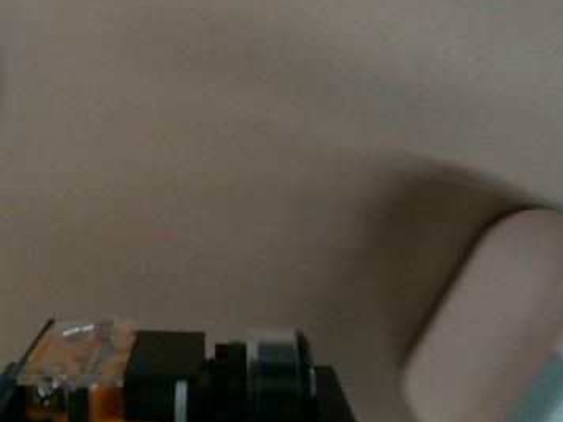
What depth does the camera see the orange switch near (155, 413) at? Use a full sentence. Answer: In this image, the depth of the orange switch near (155, 413) is roughly 13.4 centimeters.
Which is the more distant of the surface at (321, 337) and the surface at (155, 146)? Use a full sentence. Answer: Ranking the surface at (321, 337) and the surface at (155, 146) by depth, the farther comes out as the surface at (321, 337).
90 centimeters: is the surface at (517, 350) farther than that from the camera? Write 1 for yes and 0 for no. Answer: 0
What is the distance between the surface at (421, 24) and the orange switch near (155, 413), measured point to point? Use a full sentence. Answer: The direct distance between the surface at (421, 24) and the orange switch near (155, 413) works out to 35.3 centimeters.
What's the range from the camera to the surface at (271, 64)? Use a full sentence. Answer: The surface at (271, 64) is at a depth of 39.9 centimeters.
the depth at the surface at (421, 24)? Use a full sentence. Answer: The surface at (421, 24) sits 41.9 centimeters from the camera.
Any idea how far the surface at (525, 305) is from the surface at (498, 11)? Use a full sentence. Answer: Taking depth into account, the surface at (525, 305) and the surface at (498, 11) are 19.8 centimeters apart.
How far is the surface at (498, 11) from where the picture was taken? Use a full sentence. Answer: From the viewpoint of this photo, the surface at (498, 11) is 43.2 centimeters away.
